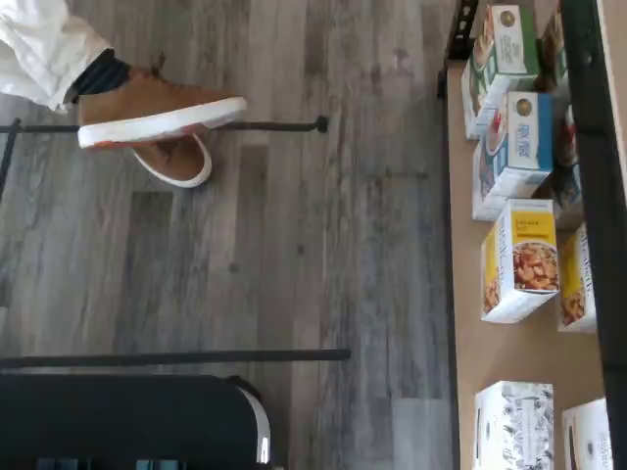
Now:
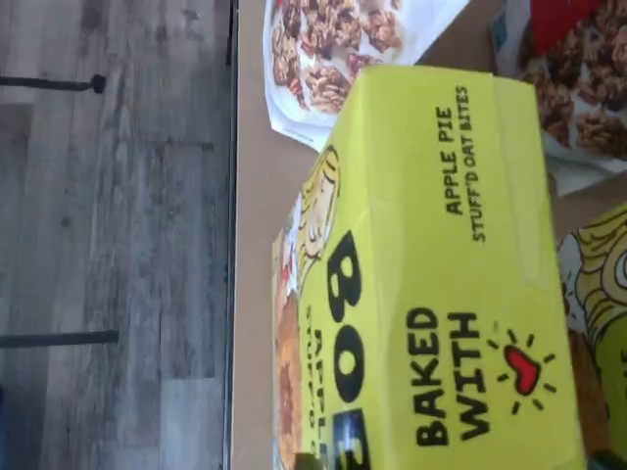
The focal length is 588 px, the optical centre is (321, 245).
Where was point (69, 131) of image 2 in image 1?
[299, 168]
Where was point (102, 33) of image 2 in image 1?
[323, 77]
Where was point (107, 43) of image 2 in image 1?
[328, 86]
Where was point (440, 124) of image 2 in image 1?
out of view
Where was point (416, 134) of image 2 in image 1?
out of view
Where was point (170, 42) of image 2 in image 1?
[384, 81]
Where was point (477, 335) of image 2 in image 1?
out of view
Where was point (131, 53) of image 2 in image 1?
[350, 94]
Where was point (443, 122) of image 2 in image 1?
out of view
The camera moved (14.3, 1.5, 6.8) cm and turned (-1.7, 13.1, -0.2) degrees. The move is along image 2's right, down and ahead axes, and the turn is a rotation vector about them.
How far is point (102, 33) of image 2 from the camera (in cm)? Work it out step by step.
Same point in image 1: (323, 77)
Lens distortion: small
With the camera's turn undone = (323, 77) rotated by (1.7, -13.1, 0.2) degrees = (186, 53)
Shift in x = 186 − 102 = 84 px
Pixels from centre = 186 − 321 = -135 px
Depth = (focal length × move right − pixels from centre × move ahead) ÷ shift = (588 × 14.3 − (-135) × 6.8) ÷ 84 = (8408.4 − (-918)) ÷ 84 = 9326.4 ÷ 84 = 111.0 cm
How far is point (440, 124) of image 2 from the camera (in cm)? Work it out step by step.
Same point in image 1: out of view, so can't triangulate
Depth ≈ 14.5 cm
